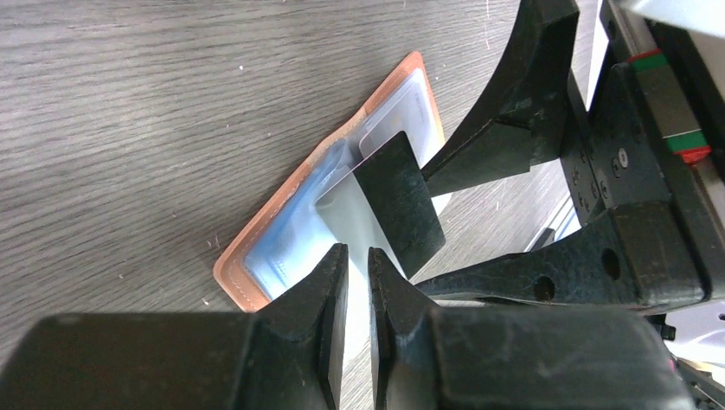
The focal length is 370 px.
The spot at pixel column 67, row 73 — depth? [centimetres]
about 9.5 cm

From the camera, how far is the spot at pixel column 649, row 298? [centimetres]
about 7.9 cm

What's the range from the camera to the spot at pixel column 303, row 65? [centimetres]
about 15.2 cm

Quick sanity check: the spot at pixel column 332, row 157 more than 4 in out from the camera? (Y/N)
Y

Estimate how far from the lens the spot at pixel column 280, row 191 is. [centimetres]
about 15.2 cm

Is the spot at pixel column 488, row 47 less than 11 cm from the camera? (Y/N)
N

